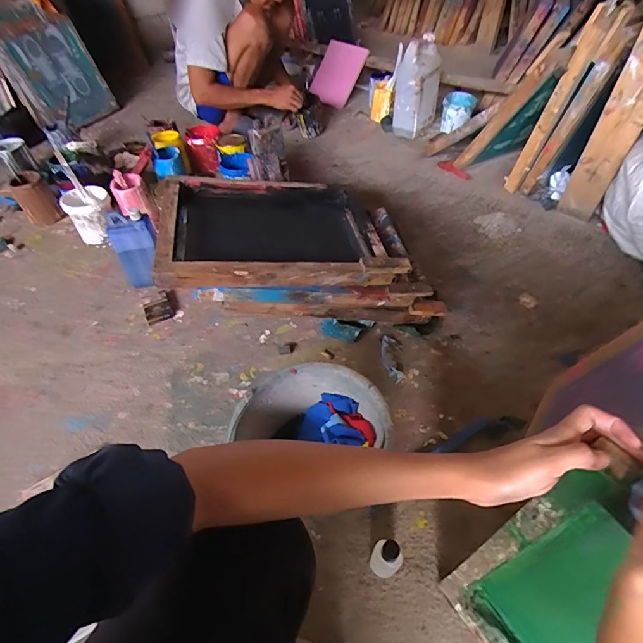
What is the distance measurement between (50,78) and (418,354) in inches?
78.31

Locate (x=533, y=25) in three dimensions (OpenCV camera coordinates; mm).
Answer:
(796, -1109, 1468)

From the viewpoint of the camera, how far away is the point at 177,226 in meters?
0.80

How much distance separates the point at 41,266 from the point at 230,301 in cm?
74.7

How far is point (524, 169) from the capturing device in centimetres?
122.3

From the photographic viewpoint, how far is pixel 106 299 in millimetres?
1052

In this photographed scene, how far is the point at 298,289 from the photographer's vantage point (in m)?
0.76

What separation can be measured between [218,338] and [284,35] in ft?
4.15

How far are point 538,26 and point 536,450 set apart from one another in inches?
70.77

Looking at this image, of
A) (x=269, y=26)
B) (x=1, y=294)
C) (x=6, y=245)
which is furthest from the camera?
(x=269, y=26)

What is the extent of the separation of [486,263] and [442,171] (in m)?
0.49

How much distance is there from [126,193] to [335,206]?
0.66m

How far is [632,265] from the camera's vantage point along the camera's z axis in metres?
1.04

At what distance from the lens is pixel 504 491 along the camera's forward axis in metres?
0.29

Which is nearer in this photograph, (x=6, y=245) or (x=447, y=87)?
(x=6, y=245)

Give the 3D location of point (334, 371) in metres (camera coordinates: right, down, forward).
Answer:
(0.023, 0.088, 0.684)

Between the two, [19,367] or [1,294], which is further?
[1,294]

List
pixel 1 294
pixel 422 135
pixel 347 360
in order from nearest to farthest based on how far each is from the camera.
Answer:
pixel 347 360
pixel 1 294
pixel 422 135

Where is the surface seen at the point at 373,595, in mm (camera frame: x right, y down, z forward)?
(77, 409, 585)

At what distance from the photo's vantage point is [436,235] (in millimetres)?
1158

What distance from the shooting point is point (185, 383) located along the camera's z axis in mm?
851

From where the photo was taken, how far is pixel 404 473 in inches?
12.04

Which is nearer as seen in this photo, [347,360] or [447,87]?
[347,360]
